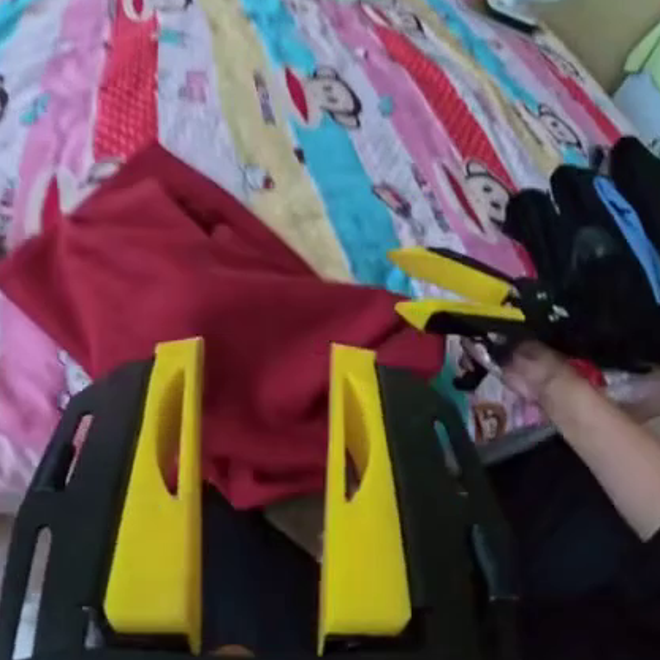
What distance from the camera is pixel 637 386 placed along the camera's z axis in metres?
0.645

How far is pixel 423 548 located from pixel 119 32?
3.310ft

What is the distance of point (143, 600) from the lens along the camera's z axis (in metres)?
0.057

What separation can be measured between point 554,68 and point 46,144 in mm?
1403

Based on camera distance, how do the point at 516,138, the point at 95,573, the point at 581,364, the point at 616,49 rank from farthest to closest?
the point at 616,49 → the point at 516,138 → the point at 581,364 → the point at 95,573

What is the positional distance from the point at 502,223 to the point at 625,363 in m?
0.296

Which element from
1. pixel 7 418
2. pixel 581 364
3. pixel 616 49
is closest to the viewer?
pixel 7 418

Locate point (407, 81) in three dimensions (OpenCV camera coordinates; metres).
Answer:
(0.176, -0.524, 0.868)

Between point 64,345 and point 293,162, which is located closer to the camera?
point 64,345

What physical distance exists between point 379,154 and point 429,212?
0.136 meters

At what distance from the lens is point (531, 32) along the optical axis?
1.301 metres

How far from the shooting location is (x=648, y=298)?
524 millimetres

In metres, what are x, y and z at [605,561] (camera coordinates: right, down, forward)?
(0.353, 0.277, 0.457)

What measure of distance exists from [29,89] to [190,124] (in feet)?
1.033

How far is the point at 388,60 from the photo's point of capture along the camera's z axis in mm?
896

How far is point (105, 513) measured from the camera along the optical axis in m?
0.068

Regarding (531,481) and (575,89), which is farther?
(575,89)

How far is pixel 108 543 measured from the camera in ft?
0.208

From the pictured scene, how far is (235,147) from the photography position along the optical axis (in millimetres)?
623

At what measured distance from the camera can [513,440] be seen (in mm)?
591

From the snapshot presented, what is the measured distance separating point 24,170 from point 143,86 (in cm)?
25.5

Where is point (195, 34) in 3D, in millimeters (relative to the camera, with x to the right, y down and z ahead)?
(-252, -604, 765)

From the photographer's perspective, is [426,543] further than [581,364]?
No
